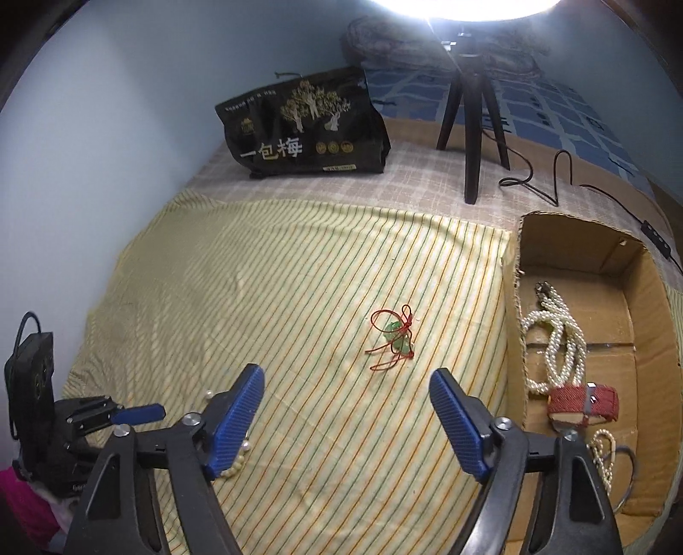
range the surface at (286, 334) to the surface at (218, 389): 8.8cm.
sensor-to-surface at (132, 226) distance: 39.5cm.
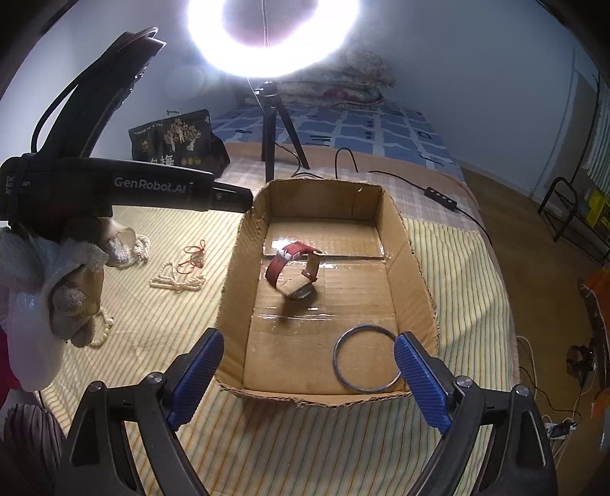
range the cardboard box at (415, 267) to the surface at (149, 210): 45.8cm.
sensor-to-cardboard box at (415, 267) distance: 21.6cm.
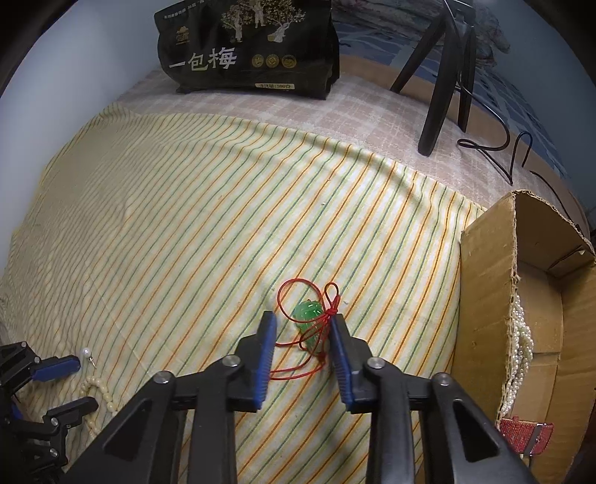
range the surface at (418, 136) to the cardboard box at (484, 298): 18.2cm.
sensor-to-cardboard box at (484, 298) distance: 8.9cm.
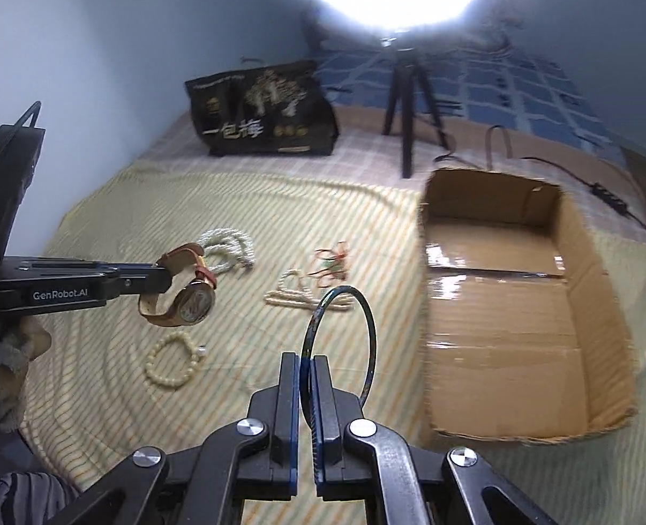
range the surface at (158, 440) to the open cardboard box at (509, 310): 34.0cm.
sensor-to-open cardboard box at (509, 310) distance: 27.2cm.
